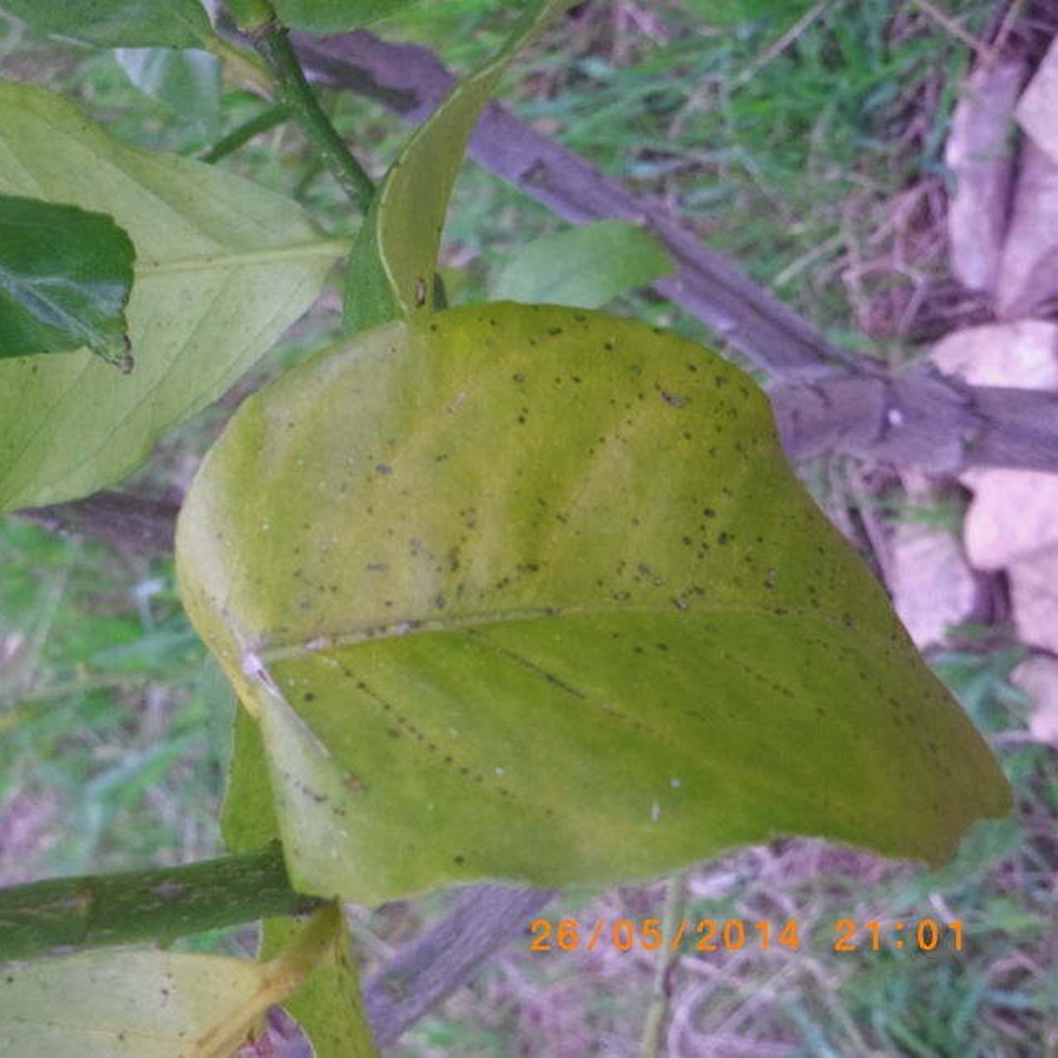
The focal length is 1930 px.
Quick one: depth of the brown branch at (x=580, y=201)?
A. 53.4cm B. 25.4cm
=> A
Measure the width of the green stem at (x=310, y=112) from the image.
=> 0.6cm.
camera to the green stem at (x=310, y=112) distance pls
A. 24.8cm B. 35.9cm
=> B
